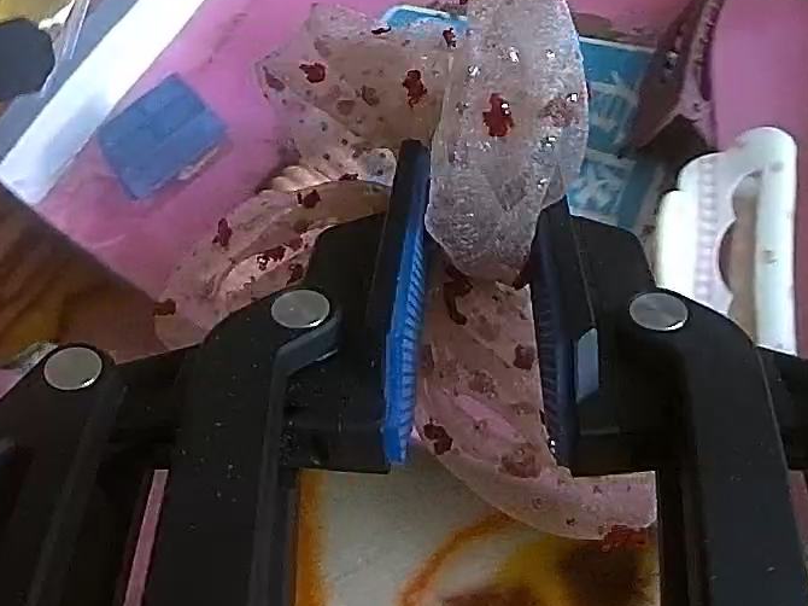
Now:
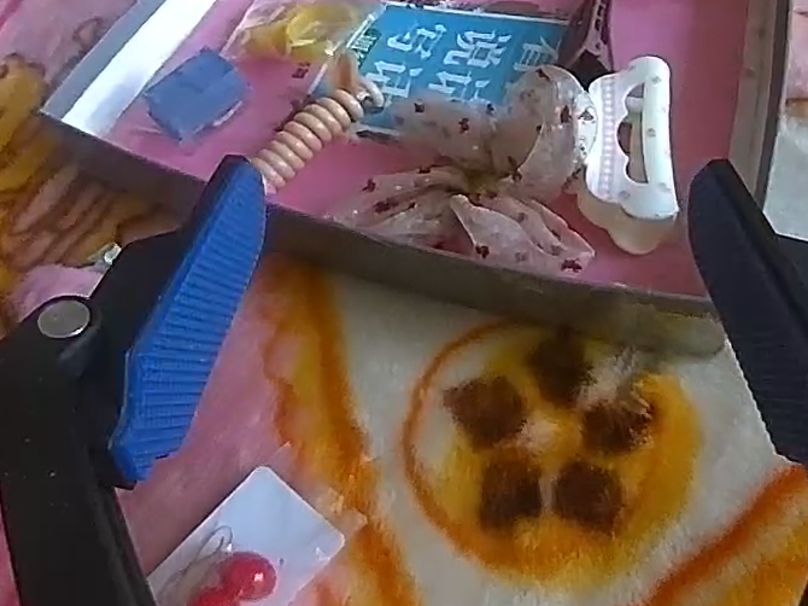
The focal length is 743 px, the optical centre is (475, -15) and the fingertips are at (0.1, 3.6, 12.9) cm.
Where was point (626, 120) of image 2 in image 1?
[732, 231]
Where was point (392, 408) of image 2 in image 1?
out of view
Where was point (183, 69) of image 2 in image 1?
[146, 102]
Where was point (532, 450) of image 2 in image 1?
out of view
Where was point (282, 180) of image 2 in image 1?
[257, 269]
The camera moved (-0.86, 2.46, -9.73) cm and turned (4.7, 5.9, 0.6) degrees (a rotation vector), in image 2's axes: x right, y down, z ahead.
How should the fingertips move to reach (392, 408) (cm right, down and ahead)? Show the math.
In image 1: out of view, so can't triangulate
Estimated depth ≈ 21.4 cm
Right of the camera ≈ -2.7 cm
Down from the camera ≈ 13.9 cm
From the fingertips = (right, down, depth) − fingertips = (-2.7, 13.9, 21.4) − (0.1, 3.6, 12.9) = (-2.8, 10.3, 8.5) cm
Between the fingers? no
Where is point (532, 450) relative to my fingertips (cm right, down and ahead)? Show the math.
In image 1: out of view, so can't triangulate
Estimated depth ≈ 19.8 cm
Right of the camera ≈ 1.8 cm
Down from the camera ≈ 14.5 cm
From the fingertips = (right, down, depth) − fingertips = (1.8, 14.5, 19.8) − (0.1, 3.6, 12.9) = (1.7, 10.9, 6.9) cm
Between the fingers? no
